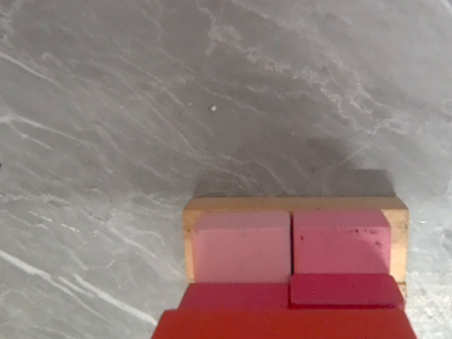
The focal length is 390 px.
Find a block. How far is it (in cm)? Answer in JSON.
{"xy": [239, 242], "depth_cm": 11.5}
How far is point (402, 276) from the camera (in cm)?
13.3
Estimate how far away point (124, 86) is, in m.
0.136
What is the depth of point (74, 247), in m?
0.148
